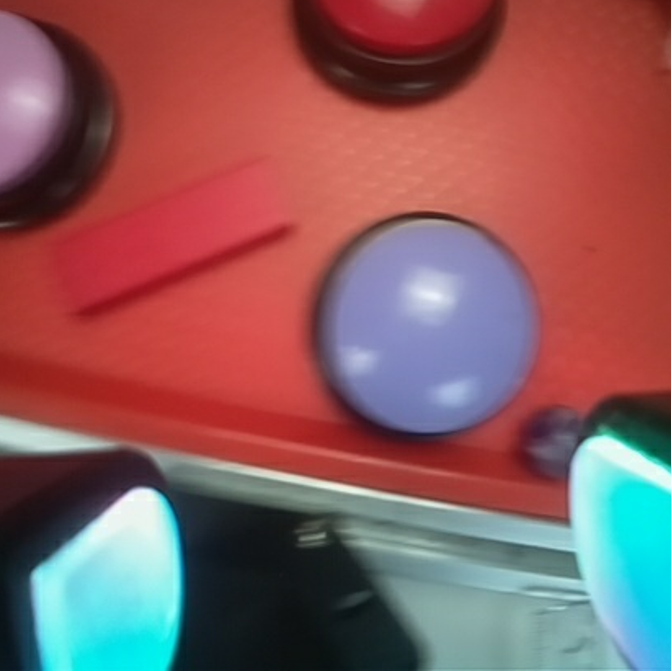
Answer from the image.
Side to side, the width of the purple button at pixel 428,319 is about 7.8 centimetres.
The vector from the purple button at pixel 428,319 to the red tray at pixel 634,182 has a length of 11.9 centimetres.
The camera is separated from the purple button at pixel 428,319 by 18.4 centimetres.
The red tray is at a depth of 23.1 centimetres.
